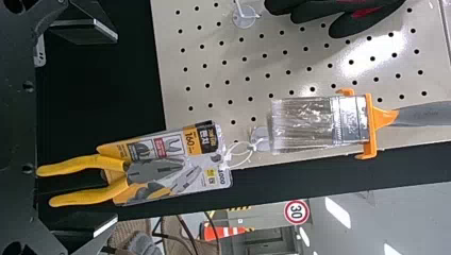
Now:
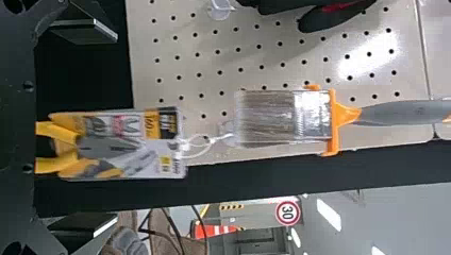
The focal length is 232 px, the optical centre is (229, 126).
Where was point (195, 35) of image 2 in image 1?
[221, 43]
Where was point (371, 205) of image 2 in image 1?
[381, 201]
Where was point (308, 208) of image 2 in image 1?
[317, 207]
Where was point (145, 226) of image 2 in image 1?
[158, 230]
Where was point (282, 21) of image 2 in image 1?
[307, 27]
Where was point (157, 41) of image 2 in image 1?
[185, 51]
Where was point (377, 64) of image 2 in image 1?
[402, 64]
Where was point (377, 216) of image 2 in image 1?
[387, 212]
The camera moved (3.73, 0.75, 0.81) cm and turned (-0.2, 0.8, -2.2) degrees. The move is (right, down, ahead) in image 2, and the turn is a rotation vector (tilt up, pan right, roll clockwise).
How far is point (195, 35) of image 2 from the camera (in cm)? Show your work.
Same point in image 1: (221, 43)
Lens distortion: small
Corrected for the turn = (221, 43) rotated by (0.2, -0.8, 2.2) degrees = (221, 42)
Shift in x = 221 - 195 = 26 px
Pixels from centre = 221 - 229 = -8 px
Depth = (focal length × move right - pixels from centre × move ahead) / shift = (232 × 3.73 - (-8) × 0.81) / 26 = (865.36 - (-6.48)) / 26 = 871.84 / 26 = 33.5 cm
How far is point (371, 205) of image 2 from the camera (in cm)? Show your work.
Same point in image 1: (381, 201)
Lens distortion: small
Corrected for the turn = (381, 201) rotated by (0.2, -0.8, 2.2) degrees = (373, 205)
Shift in x = 373 - 371 = 2 px, too small to triangulate
Estimated depth ≈ 282.0 cm
